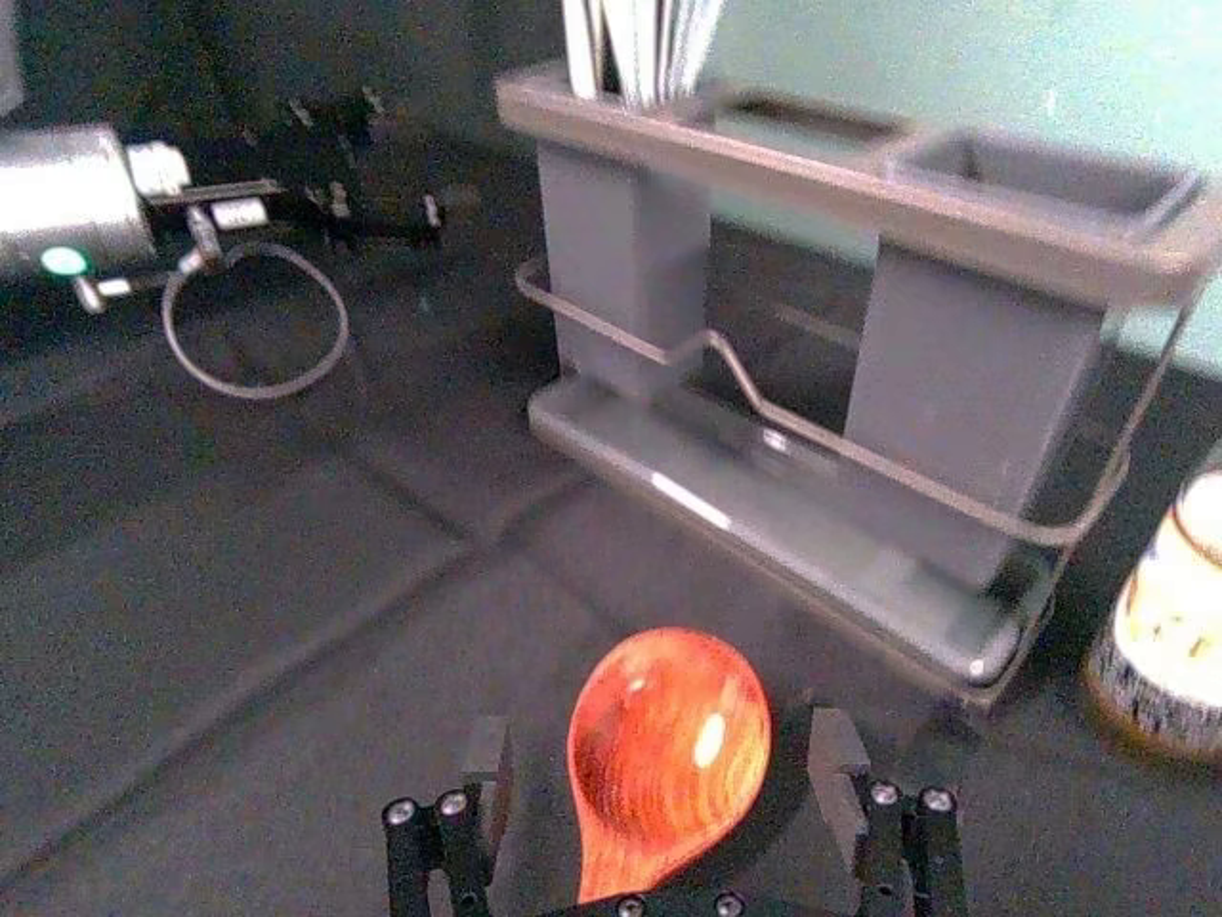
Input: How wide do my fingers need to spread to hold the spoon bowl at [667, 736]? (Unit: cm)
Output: 6.0
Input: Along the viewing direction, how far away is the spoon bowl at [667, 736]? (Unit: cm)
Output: 23.1
